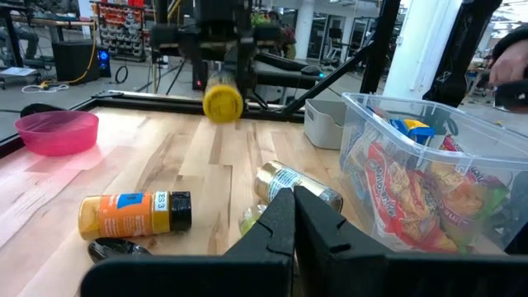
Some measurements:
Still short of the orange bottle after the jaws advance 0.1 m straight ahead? Yes
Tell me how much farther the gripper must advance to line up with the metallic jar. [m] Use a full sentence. To be level with the metallic jar, the gripper must still advance 0.229 m.
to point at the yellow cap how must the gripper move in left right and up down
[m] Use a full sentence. Pointing the fingers straight at the yellow cap calls for a shift of 0.060 m to the left and 0.002 m up.
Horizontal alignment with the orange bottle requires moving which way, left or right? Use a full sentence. Horizontally, the orange bottle is offset from the gripper to the left.
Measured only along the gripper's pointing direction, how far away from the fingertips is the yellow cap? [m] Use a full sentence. The forward distance from the fingertips along the gripper's pointing direction to the yellow cap is 0.214 m.
